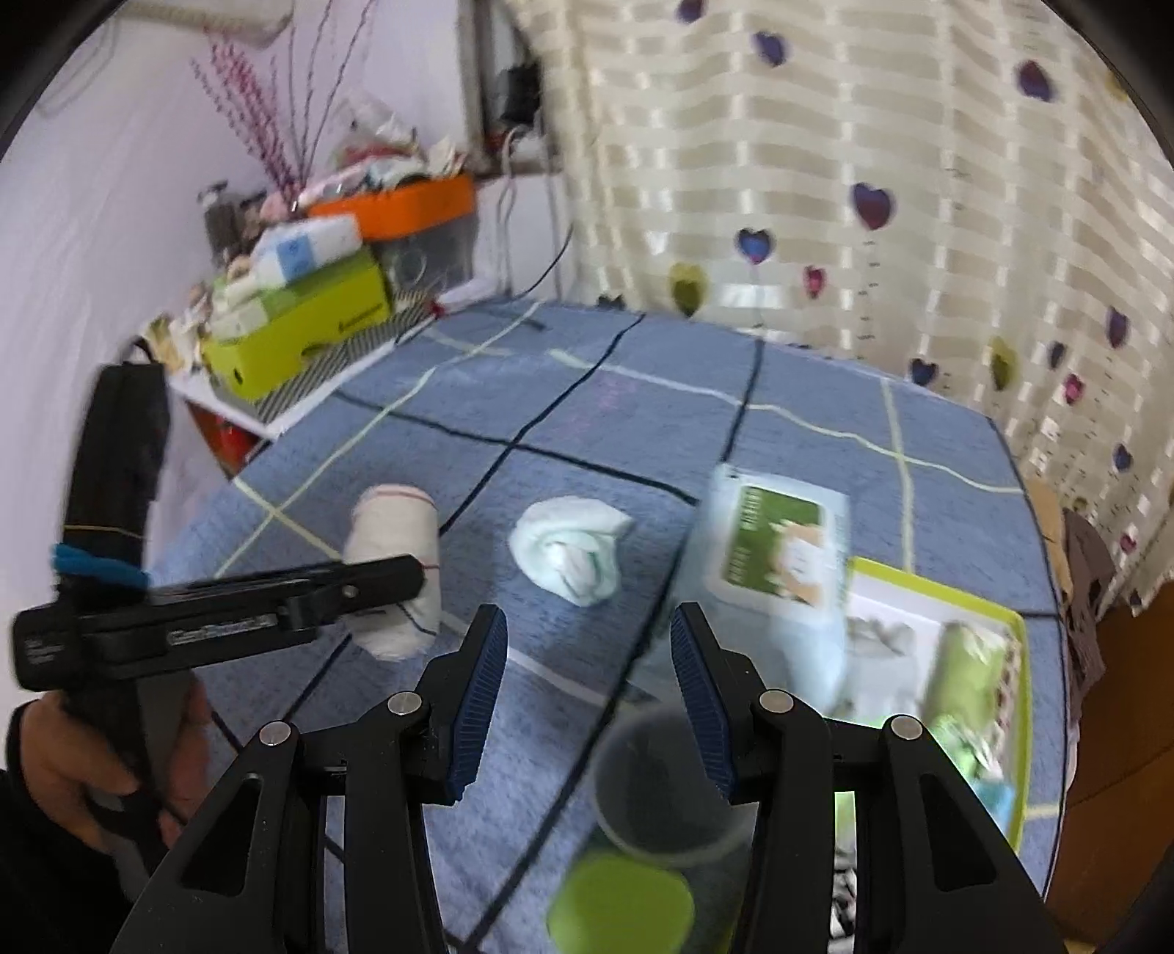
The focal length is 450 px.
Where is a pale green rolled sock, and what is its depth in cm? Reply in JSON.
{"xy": [573, 547], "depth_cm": 24.8}
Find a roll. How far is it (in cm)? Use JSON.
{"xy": [393, 544], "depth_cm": 18.8}
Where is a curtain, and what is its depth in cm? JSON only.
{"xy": [881, 184], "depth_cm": 36.8}
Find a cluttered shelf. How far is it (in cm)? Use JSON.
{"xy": [301, 323], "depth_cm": 50.0}
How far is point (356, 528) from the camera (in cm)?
19.6
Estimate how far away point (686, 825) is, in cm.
13.4
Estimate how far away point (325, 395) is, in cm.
49.5
